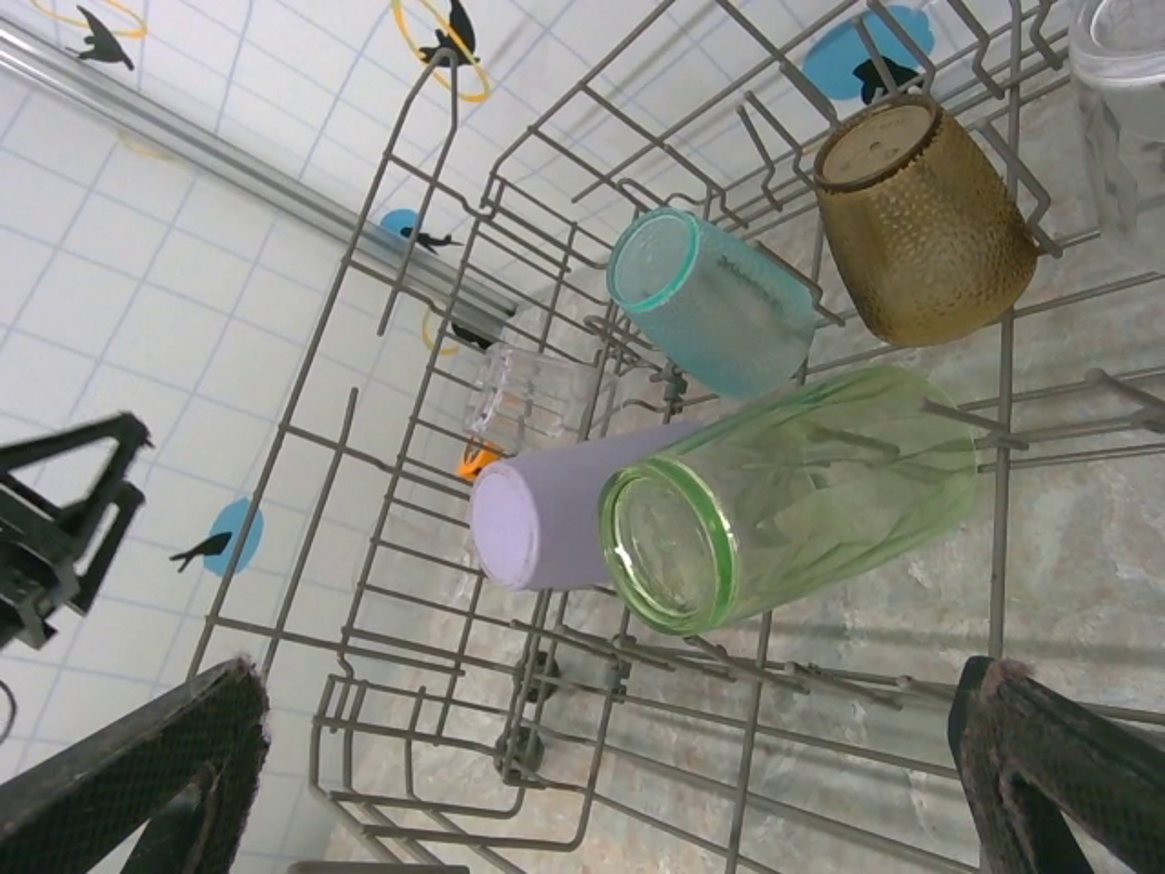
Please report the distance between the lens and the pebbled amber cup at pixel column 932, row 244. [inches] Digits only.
10.4
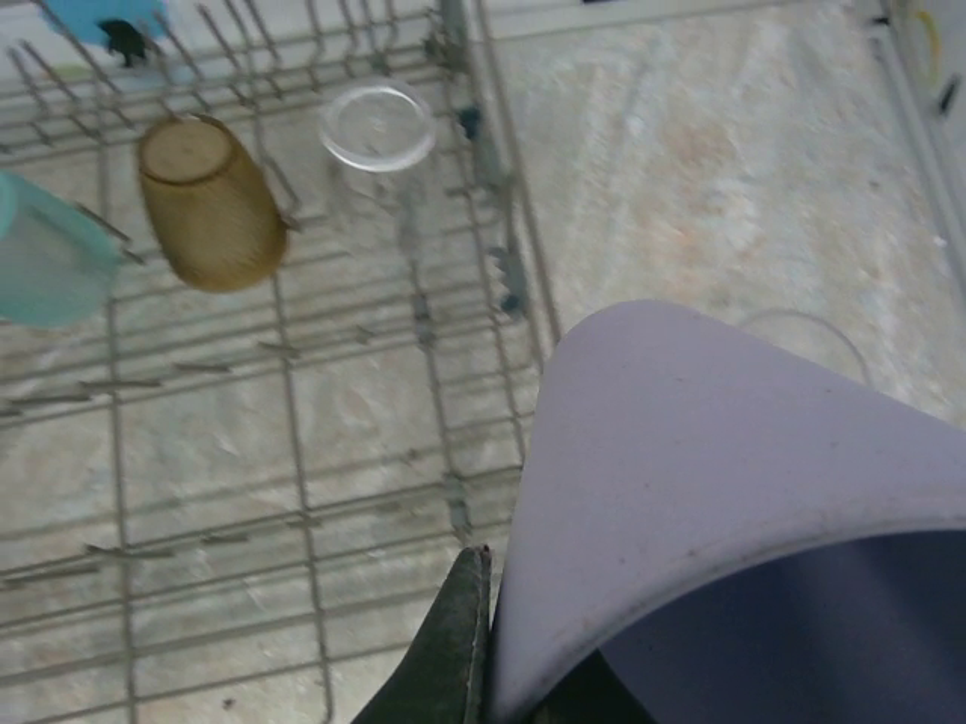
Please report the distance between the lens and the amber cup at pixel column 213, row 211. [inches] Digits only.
11.9
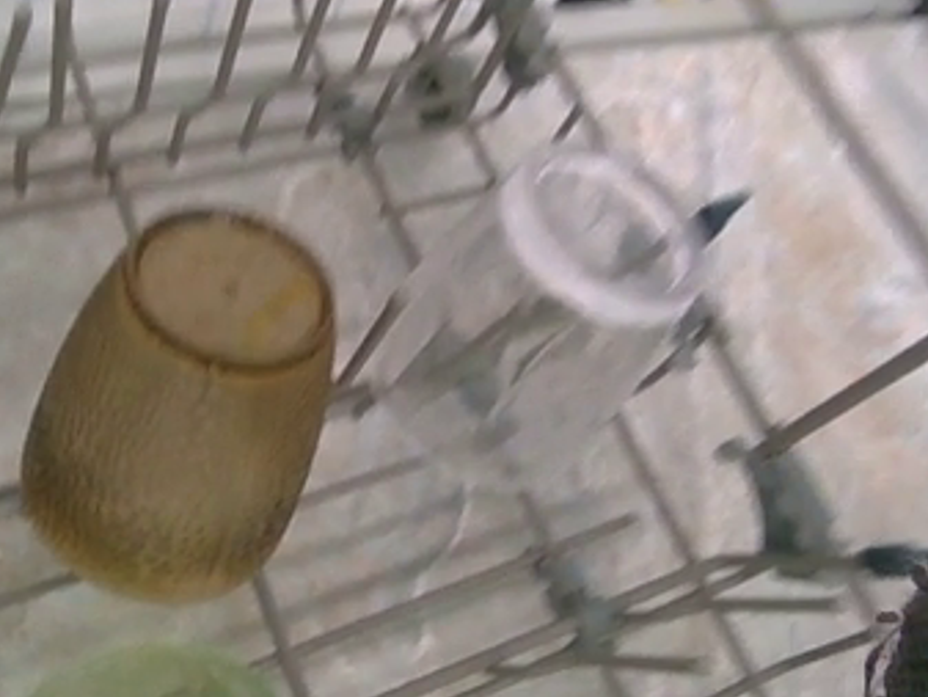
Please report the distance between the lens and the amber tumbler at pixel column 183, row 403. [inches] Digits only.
9.0
